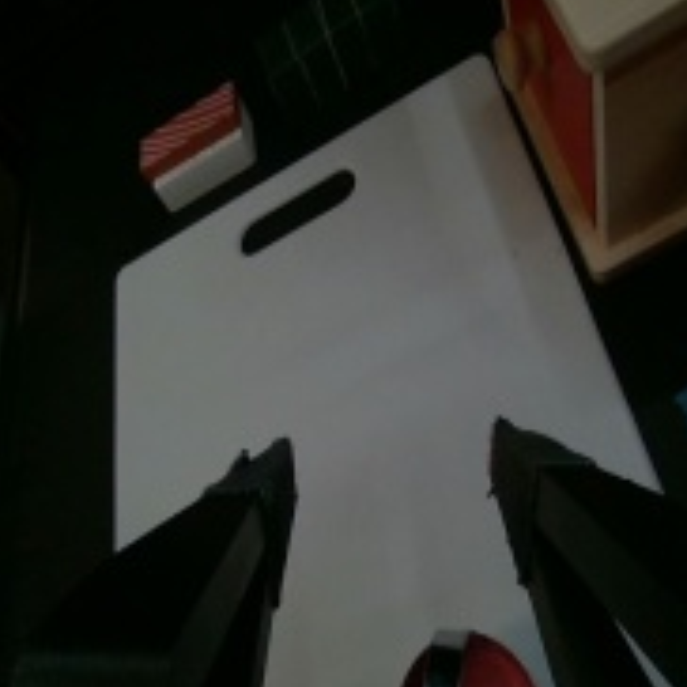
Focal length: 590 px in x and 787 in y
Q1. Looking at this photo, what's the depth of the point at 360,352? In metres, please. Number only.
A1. 0.322

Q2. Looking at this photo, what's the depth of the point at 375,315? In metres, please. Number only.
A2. 0.328

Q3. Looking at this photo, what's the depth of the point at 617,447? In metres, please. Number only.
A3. 0.247

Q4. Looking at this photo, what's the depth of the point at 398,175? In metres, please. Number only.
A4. 0.364

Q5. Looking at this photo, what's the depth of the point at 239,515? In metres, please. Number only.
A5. 0.103

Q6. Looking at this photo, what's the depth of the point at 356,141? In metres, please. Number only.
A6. 0.392

